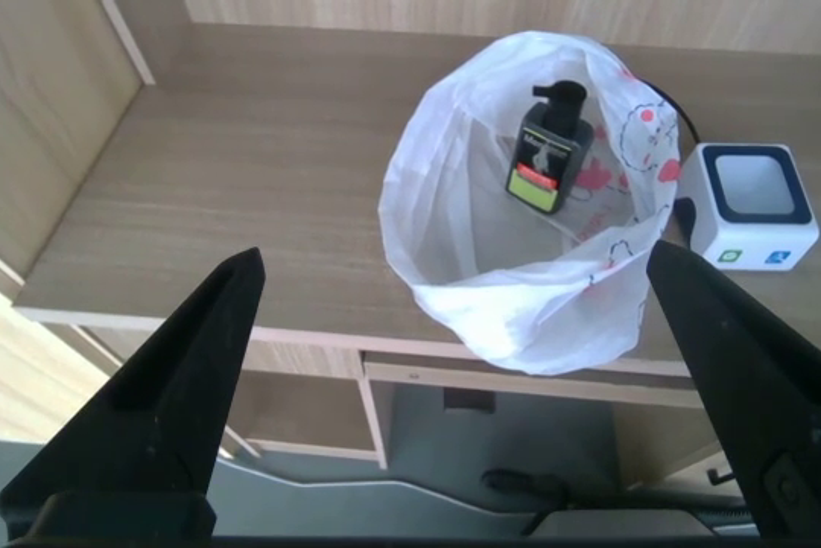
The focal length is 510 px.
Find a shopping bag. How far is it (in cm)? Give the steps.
Location: (531, 242)
Edge pixels: (391, 161), (662, 235)
Apparent size = sqrt((662 - 391)^2 + (235 - 161)^2) = 281 px
Actual size: about 24.8 cm
Distance = focal length * actual size / apparent size = 510 * 24.8 / 281 = 45.0 cm
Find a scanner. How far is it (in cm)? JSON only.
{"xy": [751, 206], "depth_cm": 44.6}
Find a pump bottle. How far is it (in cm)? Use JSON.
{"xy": [545, 145], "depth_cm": 44.6}
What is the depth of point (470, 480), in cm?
101.7
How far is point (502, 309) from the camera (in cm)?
37.7
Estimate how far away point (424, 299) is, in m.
0.389
